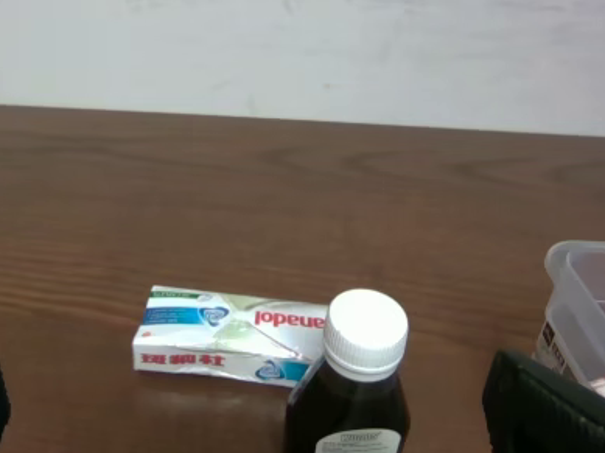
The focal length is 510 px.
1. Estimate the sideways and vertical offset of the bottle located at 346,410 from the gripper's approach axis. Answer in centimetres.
right: 4.3 centimetres, down: 8.4 centimetres
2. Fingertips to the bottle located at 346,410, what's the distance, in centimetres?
11.6 centimetres
